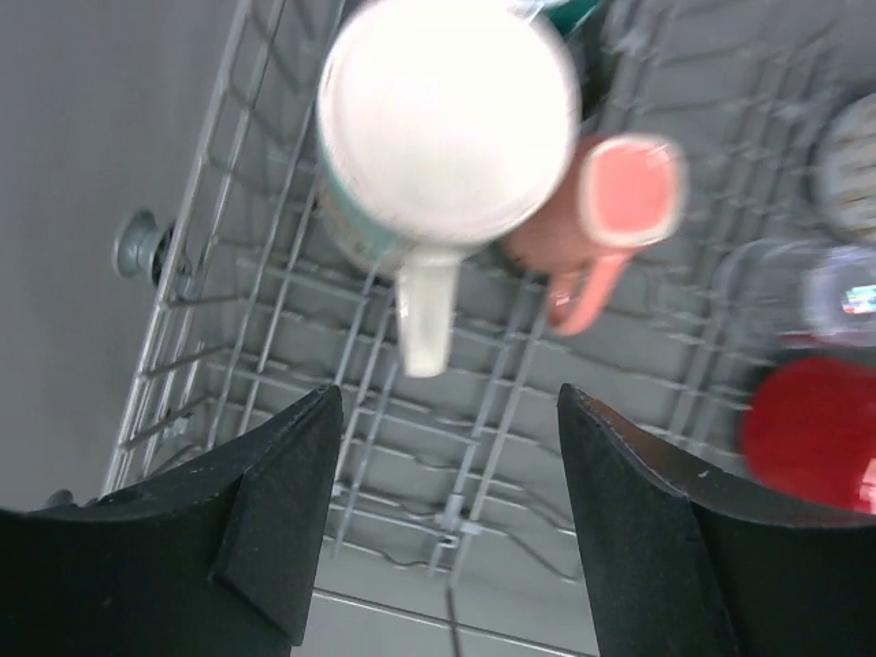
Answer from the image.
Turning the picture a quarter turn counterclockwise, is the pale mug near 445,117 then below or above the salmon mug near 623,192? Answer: below
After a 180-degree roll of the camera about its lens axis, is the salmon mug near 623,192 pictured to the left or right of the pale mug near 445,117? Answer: left
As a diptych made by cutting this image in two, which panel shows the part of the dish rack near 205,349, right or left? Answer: left
